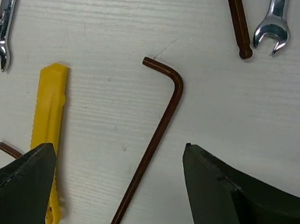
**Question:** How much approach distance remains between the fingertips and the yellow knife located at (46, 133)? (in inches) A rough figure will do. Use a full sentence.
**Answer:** Projected onto the approach axis, the distance from the fingertips to the yellow knife located at (46, 133) comes to 2 inches.

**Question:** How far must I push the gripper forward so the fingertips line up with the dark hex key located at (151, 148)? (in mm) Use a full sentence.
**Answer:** The fingertips would draw even with the dark hex key located at (151, 148) after a forward move of 37 millimetres.

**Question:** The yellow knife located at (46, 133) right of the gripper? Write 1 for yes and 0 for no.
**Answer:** 0

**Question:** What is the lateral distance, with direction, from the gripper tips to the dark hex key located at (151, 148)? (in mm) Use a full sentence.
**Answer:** The arm's lateral step to align the jaws with the dark hex key located at (151, 148) is 23 millimetres right.

